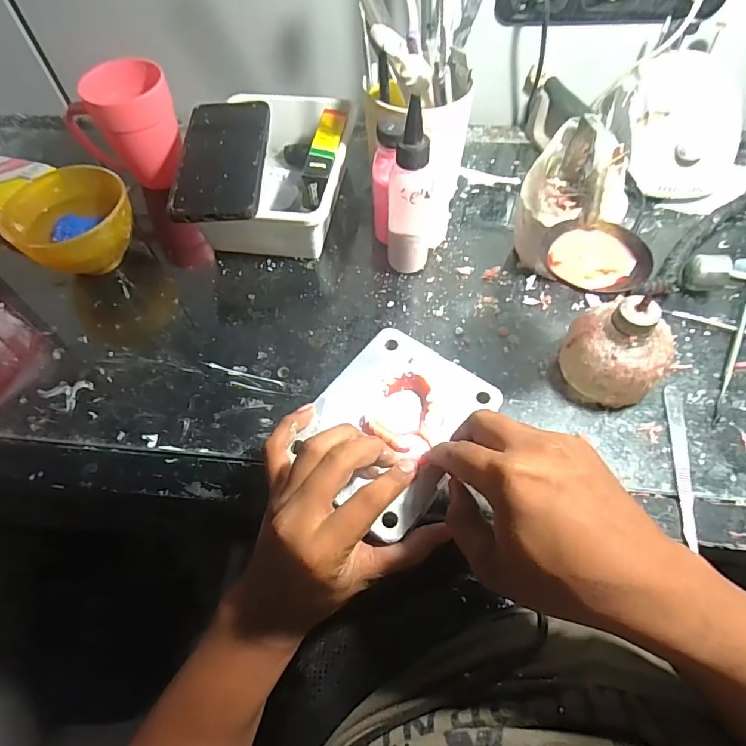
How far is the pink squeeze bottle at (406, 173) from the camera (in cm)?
39.8
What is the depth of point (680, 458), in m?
0.352
